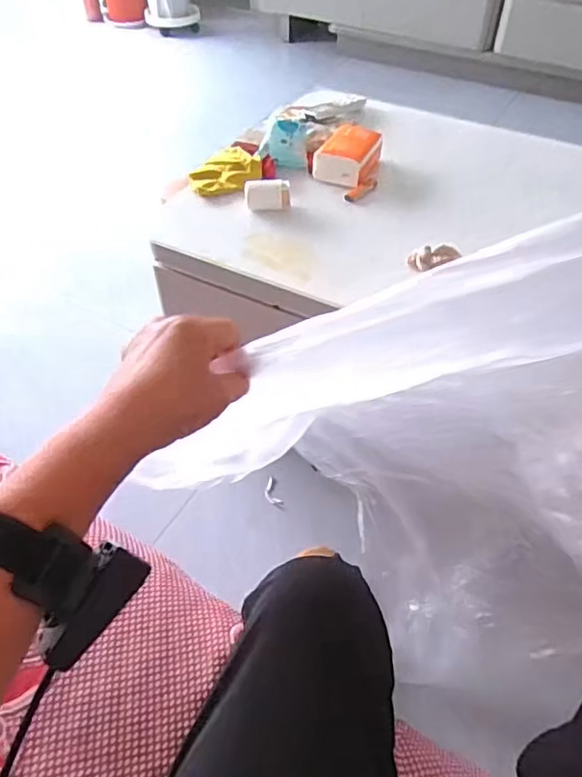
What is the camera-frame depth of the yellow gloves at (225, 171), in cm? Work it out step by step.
Edges: (196, 193), (257, 154)
True size across the view ≈ 13.9 cm
Apparent size = sqrt((257 - 196)^2 + (193 - 154)^2) = 72 px
Focal length ≈ 570 px
Depth = focal length * true size / apparent size = 570 * 13.9 / 72 = 110.0 cm
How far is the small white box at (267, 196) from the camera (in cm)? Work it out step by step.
Edges: (244, 196), (290, 196)
True size across the view ≈ 8.1 cm
Apparent size = 290 - 244 = 46 px
Depth = focal length * true size / apparent size = 570 * 8.1 / 46 = 100.4 cm
